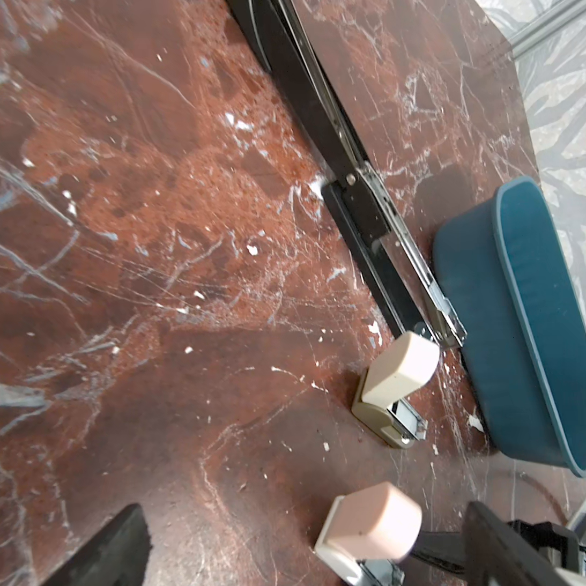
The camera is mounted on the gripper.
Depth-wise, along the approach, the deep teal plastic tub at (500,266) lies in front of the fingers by 202 mm.
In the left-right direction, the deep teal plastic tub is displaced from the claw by 154 mm to the right.
